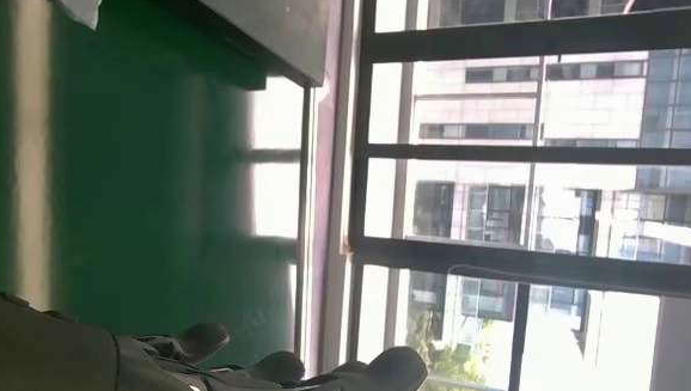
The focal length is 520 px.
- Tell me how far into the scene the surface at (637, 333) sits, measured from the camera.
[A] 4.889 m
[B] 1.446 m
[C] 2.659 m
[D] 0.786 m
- C
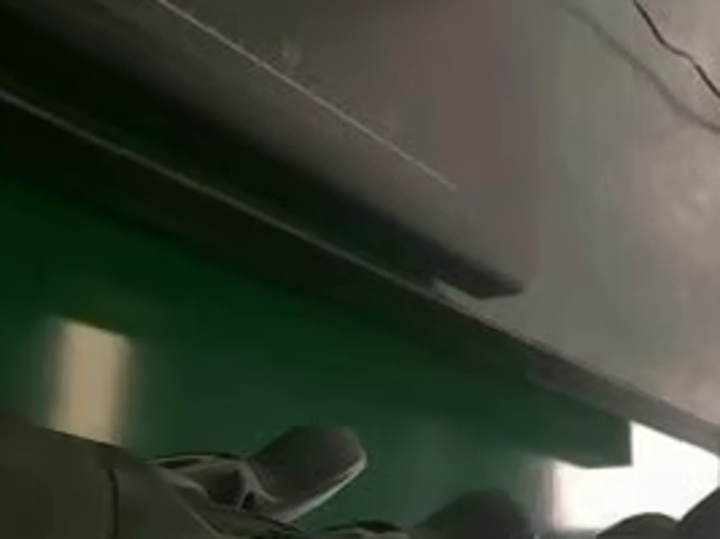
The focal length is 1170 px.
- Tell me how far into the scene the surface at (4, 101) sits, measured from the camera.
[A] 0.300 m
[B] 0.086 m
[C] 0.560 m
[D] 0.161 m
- A
